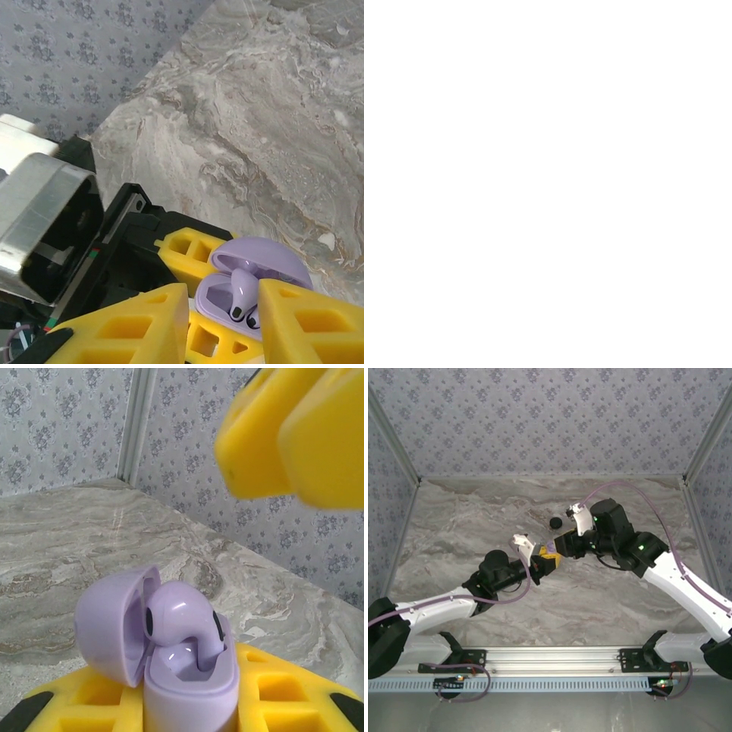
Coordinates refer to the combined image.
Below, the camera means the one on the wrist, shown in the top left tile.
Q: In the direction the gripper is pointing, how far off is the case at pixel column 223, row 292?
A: 3.1 centimeters along the approach axis.
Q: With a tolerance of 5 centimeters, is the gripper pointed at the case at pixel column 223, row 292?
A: Yes.
